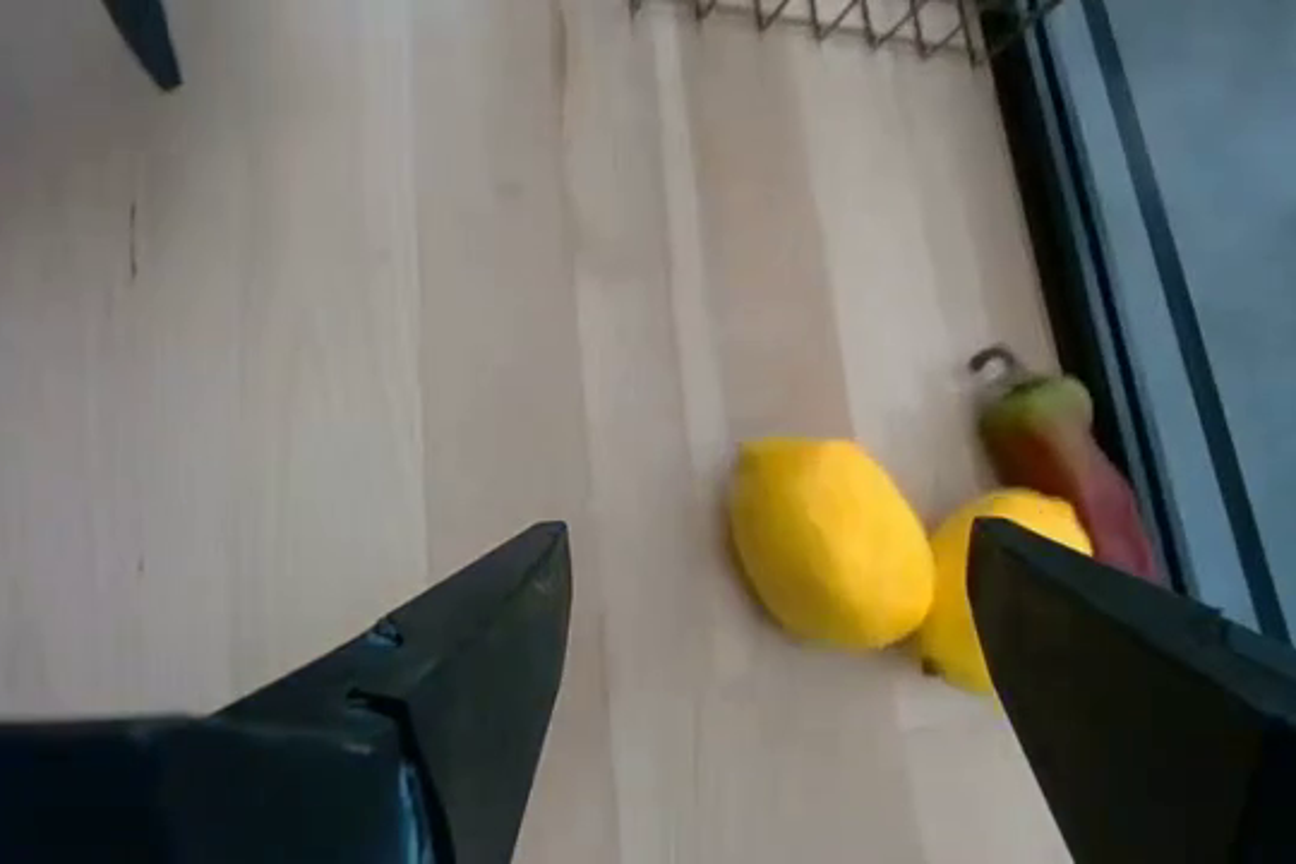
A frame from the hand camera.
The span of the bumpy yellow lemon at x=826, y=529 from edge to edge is 5.4 centimetres.
